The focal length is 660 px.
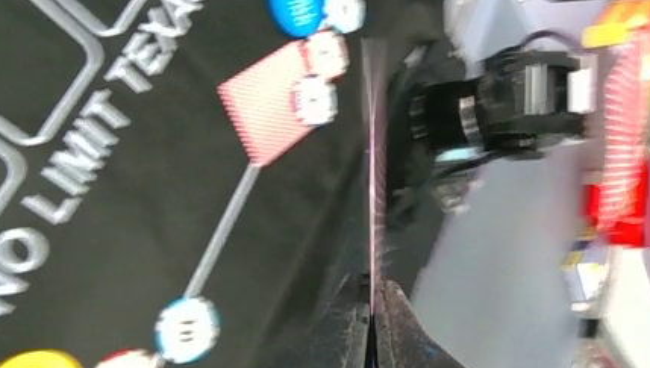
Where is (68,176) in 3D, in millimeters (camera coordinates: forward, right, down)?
(367, -137, -4)

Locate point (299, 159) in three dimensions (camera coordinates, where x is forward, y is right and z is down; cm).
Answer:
(49.7, -1.8, -1.8)

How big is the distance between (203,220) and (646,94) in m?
0.278

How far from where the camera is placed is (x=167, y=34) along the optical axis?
0.419 m

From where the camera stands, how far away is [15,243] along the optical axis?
0.344 m

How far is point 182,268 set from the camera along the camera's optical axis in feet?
1.365

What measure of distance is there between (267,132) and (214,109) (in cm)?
4.8

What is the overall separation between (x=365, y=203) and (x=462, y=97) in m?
0.124

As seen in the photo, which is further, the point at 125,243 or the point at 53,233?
the point at 125,243

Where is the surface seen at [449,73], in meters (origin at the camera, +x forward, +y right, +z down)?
(0.646, 0.124, -0.109)

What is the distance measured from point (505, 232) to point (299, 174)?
334 mm

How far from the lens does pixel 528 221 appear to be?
0.780m

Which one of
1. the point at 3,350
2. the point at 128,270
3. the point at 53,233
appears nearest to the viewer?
the point at 3,350

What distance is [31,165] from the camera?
35.3 cm

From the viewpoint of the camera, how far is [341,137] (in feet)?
1.750

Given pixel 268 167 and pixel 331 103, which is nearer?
pixel 268 167

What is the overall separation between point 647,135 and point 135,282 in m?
0.287

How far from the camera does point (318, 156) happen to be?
1.679 feet

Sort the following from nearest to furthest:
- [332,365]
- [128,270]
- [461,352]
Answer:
[332,365], [128,270], [461,352]

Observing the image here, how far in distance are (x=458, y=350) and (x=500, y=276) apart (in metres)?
0.116

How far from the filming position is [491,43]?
2.401ft

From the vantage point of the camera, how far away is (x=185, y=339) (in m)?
0.412

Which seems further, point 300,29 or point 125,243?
point 300,29
